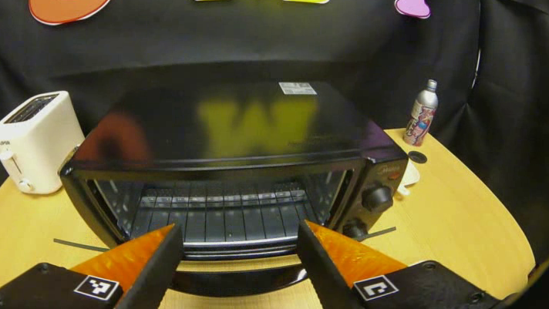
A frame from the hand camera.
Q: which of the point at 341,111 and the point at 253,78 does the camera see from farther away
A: The point at 253,78.
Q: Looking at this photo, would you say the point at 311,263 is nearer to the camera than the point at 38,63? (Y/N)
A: Y.
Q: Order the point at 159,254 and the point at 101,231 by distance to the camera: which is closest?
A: The point at 159,254.
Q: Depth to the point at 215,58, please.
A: About 49.0 cm.
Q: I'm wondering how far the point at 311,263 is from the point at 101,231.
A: About 22.2 cm.
